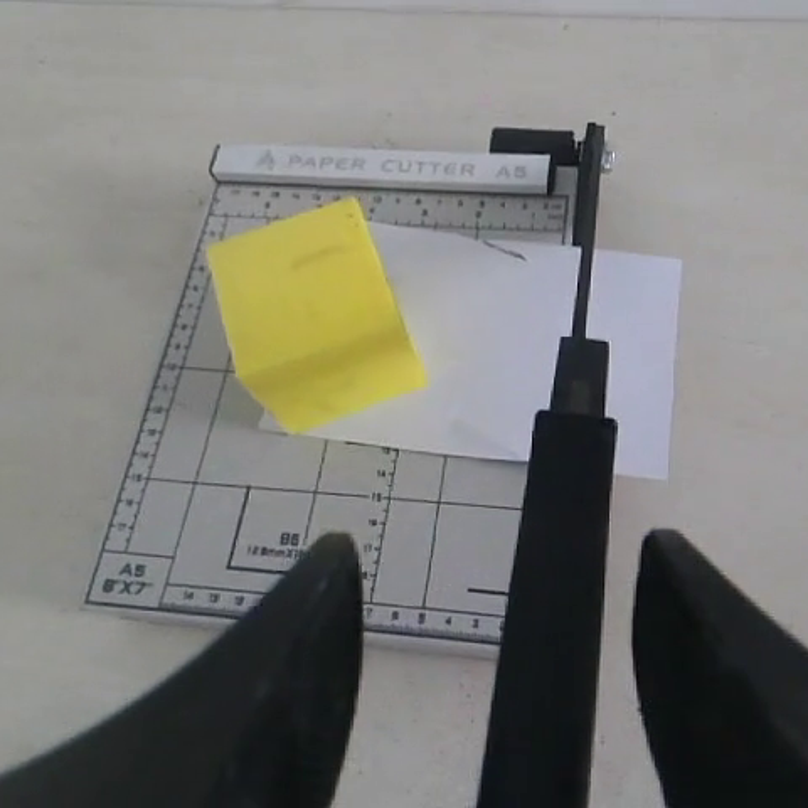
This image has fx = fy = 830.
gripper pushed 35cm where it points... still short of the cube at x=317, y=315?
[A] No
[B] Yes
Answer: A
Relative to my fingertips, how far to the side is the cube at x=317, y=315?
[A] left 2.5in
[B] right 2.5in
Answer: A
